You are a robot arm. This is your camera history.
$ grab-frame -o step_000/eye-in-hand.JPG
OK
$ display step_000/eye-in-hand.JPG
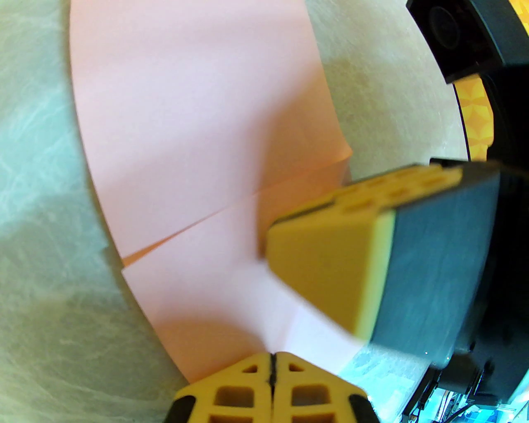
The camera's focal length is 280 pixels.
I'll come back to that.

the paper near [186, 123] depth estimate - 7.0 cm.
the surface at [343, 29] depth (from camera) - 11.4 cm.
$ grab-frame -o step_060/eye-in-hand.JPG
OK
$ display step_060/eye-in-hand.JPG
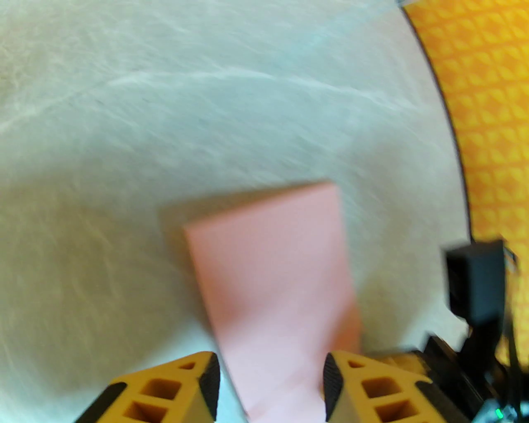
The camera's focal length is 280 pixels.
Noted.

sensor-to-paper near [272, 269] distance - 13.6 cm.
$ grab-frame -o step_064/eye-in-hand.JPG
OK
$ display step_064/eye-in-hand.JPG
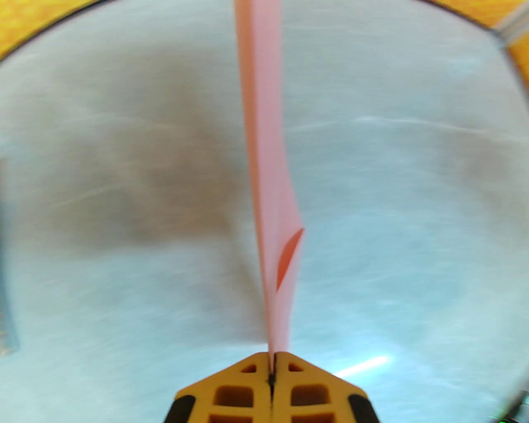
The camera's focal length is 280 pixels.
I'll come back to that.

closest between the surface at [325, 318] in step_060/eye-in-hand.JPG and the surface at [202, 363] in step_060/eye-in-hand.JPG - The surface at [202, 363] in step_060/eye-in-hand.JPG.
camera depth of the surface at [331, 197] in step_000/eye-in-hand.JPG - 9.1 cm.
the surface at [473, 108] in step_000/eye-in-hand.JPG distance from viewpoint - 34.0 cm.
